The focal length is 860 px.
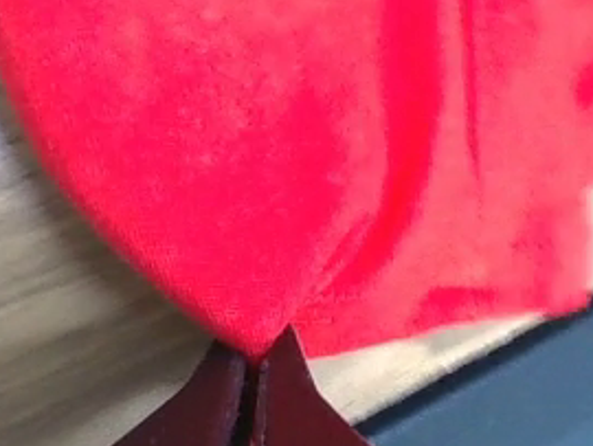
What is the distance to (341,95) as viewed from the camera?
14.6cm

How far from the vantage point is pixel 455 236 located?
0.172 meters

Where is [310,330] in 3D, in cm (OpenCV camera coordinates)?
(0.3, 2.0, 15.8)

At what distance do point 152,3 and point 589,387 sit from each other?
180mm

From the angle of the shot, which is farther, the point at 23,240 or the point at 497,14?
the point at 497,14

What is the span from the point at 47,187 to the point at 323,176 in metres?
0.047

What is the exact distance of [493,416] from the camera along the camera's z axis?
22.3 centimetres

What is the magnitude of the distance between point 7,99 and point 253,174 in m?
0.041

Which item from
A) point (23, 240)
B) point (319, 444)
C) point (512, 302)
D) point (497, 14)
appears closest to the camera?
point (319, 444)

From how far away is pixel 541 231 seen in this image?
18.4 cm

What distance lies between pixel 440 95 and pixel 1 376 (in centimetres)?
8.8

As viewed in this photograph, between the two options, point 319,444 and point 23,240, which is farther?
point 23,240

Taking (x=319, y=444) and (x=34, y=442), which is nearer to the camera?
(x=319, y=444)

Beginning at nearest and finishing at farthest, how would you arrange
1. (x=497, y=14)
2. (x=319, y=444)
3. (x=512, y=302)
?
(x=319, y=444), (x=497, y=14), (x=512, y=302)

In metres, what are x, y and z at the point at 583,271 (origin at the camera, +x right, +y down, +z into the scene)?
(0.065, 0.011, 0.194)

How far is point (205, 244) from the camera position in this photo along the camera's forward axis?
0.139m

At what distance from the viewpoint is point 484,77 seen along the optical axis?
0.532 ft

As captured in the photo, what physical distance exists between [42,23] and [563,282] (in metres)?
0.128

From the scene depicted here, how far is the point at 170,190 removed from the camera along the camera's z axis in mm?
133

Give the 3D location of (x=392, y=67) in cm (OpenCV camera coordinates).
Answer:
(1.7, -2.7, 15.0)

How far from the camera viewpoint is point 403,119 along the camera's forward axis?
0.155 meters

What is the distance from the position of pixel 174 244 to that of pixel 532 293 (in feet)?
0.293

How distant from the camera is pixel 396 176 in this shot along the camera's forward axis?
0.520 ft
